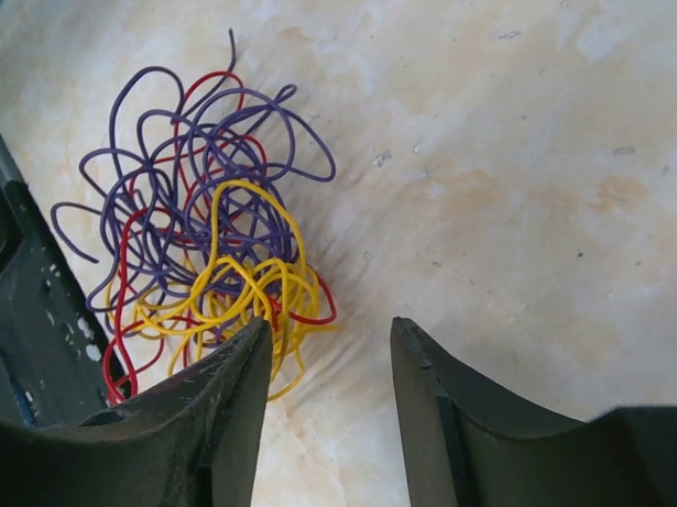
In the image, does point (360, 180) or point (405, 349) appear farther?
point (360, 180)

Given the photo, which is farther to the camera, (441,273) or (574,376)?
(441,273)

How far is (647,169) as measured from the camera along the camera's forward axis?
0.149 m

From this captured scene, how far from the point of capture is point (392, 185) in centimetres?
19.0

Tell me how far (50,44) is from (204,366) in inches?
12.65

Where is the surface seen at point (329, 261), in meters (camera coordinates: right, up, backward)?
(-0.003, -0.003, -0.197)

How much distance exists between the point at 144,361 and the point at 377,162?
15.1 centimetres

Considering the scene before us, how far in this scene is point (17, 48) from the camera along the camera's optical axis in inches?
13.40

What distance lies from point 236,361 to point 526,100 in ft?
0.449

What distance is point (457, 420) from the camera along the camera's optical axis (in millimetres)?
71

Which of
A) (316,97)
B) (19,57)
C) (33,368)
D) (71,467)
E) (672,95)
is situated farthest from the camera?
(19,57)

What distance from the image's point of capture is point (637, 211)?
149 mm

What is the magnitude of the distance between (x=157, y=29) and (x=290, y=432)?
0.231m

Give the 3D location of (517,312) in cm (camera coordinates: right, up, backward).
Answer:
(6.1, -2.0, -16.0)

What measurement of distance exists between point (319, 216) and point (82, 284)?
6.09 inches

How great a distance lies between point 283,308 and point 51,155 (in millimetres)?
224

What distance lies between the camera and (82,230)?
0.905ft

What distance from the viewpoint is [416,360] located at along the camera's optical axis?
0.104 meters

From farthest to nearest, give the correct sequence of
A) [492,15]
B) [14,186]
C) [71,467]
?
[14,186], [492,15], [71,467]

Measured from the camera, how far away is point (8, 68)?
342 mm

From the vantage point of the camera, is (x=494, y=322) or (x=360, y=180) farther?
(x=360, y=180)

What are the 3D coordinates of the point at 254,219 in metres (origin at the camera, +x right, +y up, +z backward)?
(-0.036, 0.015, -0.205)

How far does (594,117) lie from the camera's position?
159mm
